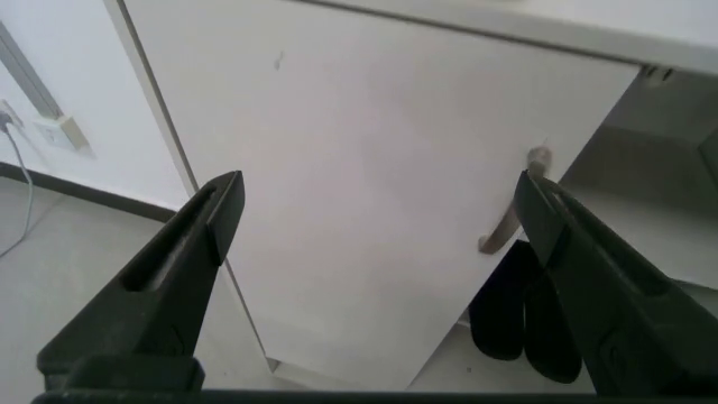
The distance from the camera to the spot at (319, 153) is 27.5 cm.
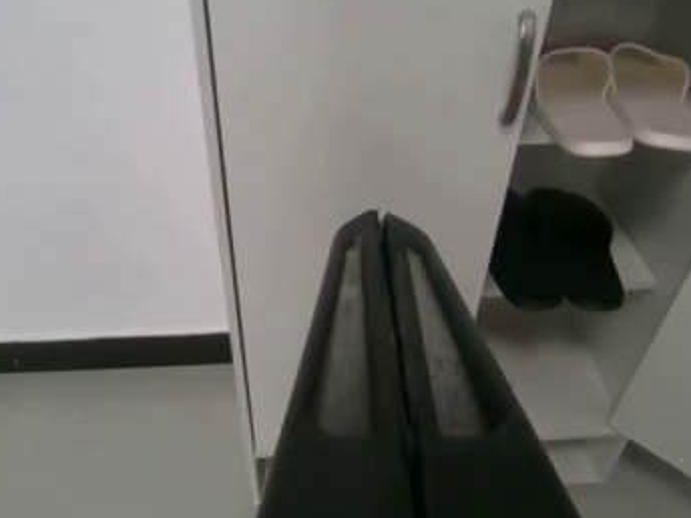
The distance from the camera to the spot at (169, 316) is 112.6 cm.
